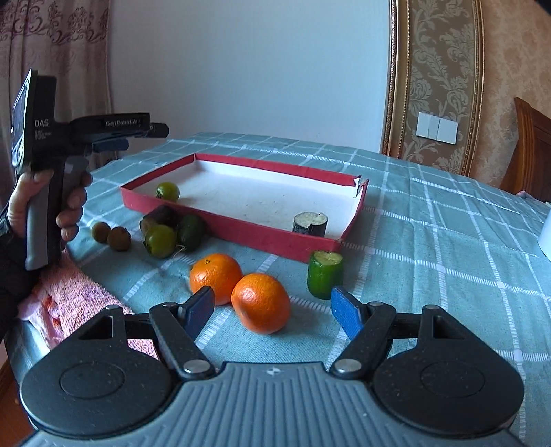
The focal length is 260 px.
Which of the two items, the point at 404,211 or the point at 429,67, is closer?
the point at 404,211

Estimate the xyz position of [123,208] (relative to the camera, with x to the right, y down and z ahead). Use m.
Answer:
(-0.235, -0.034, 0.357)

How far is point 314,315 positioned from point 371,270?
8.7 centimetres

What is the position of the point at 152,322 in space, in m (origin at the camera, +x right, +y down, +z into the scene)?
(-0.042, 0.032, 0.079)

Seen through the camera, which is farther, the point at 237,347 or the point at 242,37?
the point at 242,37

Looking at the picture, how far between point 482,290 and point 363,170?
0.376 metres

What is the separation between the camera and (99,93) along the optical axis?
2.990 ft

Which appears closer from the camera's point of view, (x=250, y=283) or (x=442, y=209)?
(x=250, y=283)

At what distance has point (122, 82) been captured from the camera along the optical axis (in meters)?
0.933

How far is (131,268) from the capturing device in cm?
23.9

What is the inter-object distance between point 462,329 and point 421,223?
12.39 inches

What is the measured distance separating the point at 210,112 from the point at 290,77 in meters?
0.363

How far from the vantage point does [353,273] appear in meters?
0.245

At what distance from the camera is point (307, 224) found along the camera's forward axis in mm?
262

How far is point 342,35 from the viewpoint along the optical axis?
2.342ft

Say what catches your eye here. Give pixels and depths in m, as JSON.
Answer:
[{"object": "pink towel", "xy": [69, 298], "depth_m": 0.171}, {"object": "green checked cloth", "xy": [430, 248], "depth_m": 0.280}, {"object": "green tomato", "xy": [167, 191], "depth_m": 0.337}, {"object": "shallow red tray", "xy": [241, 230], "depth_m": 0.266}]

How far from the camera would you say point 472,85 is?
0.639 meters

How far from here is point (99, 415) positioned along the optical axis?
3.3cm
